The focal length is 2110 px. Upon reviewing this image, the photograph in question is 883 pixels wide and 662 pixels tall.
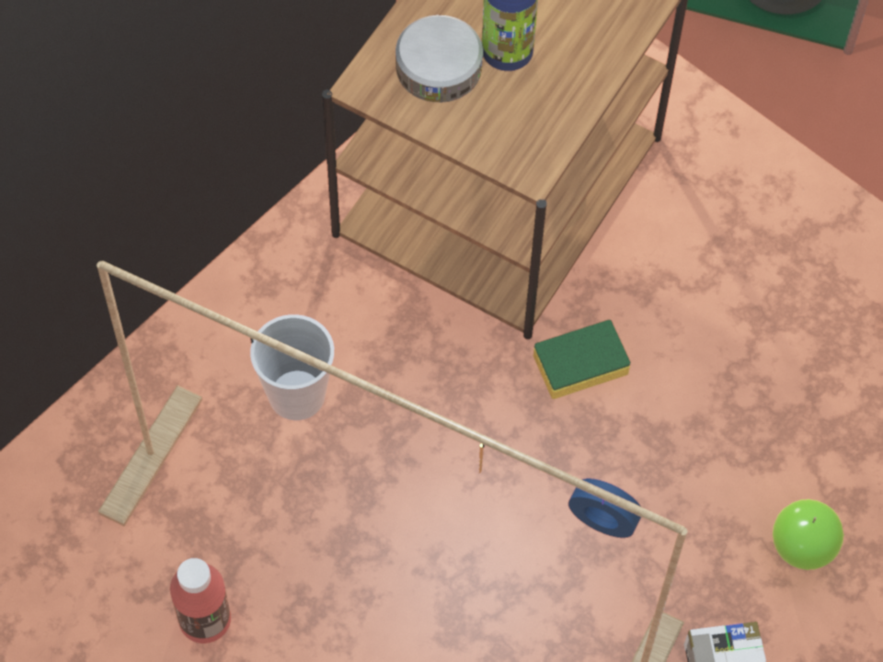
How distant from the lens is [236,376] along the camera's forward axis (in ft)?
7.282

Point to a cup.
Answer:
(292, 368)

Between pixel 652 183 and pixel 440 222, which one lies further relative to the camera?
pixel 652 183

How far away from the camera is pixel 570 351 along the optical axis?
2.207 m

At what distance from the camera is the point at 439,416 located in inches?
69.03

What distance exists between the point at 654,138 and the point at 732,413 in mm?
342

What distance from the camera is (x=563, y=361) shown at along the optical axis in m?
2.201

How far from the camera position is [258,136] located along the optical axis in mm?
2785

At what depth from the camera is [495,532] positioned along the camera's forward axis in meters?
2.140

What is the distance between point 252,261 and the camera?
2.285m

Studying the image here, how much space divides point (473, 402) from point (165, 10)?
59.1cm

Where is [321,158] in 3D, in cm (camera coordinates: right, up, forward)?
(-17.0, 24.4, 298.2)

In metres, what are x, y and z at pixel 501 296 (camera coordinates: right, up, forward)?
(0.064, 0.037, 2.258)

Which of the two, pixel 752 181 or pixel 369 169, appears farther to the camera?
pixel 752 181

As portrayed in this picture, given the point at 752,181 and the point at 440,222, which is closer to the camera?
the point at 440,222

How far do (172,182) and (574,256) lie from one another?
24.99 inches

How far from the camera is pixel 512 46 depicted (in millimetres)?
2042

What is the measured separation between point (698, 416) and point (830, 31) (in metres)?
1.389
